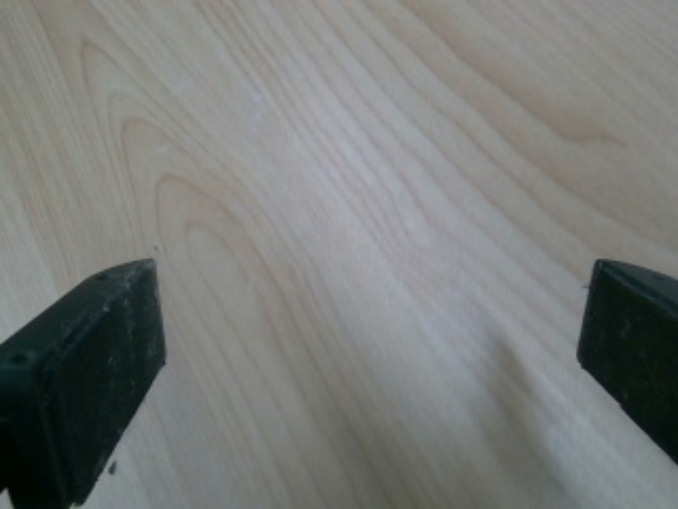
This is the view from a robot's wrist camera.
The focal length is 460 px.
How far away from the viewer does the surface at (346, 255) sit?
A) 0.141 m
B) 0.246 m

A

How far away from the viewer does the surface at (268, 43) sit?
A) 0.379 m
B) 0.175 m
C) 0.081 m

B

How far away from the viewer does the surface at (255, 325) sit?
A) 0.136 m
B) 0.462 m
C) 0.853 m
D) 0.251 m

A

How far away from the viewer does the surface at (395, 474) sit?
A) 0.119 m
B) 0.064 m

A

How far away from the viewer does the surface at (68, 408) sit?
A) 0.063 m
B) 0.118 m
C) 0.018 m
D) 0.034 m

A

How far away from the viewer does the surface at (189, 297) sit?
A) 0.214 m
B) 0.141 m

B

